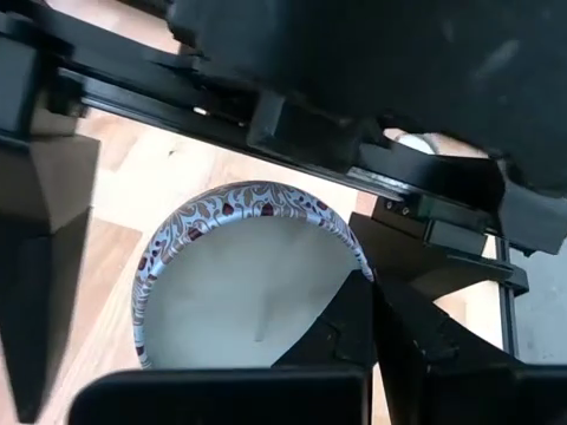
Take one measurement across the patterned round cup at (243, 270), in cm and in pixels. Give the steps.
Actual size ≈ 6.2 cm
Opposite edges: (140, 359), (322, 203)
Size in the image = sqrt((322 - 140)^2 + (359 - 203)^2) = 240 px
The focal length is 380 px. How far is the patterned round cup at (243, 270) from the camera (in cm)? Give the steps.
Distance from the camera = focal length * actual size / size in the image = 380 * 6.2 / 240 = 9.8 cm
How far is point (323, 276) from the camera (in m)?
0.106
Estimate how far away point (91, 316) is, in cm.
29.1
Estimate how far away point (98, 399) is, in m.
0.036
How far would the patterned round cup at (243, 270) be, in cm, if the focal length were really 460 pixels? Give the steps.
Distance from the camera = focal length * actual size / size in the image = 460 * 6.2 / 240 = 11.9 cm
